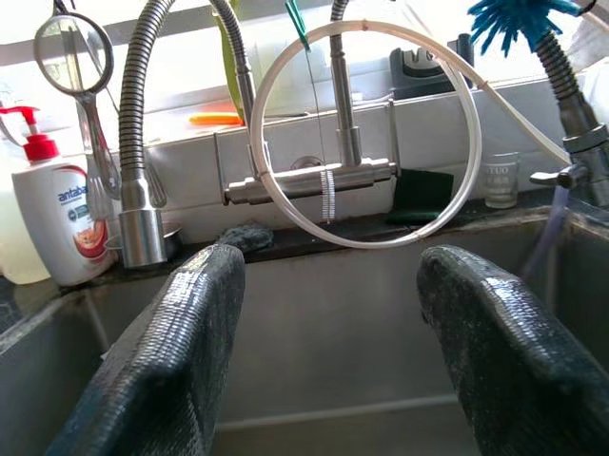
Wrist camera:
### How far back from the lens is the white pump bottle at (65, 219)? Answer in a sentence.
That's 40.2 cm.

### From the camera's point of view, which is nearer: the spot at (602, 241) or the spot at (43, 277)? Tell me briefly.
The spot at (602, 241), by the look of it.

### From where this photo was taken, how far away is the spot at (45, 109)? Answer in a sentence.
It's 42.5 cm away.

### The spot at (410, 240) vs the spot at (200, 212), which is nearer the lens? Answer in a sentence.
That's the spot at (410, 240).

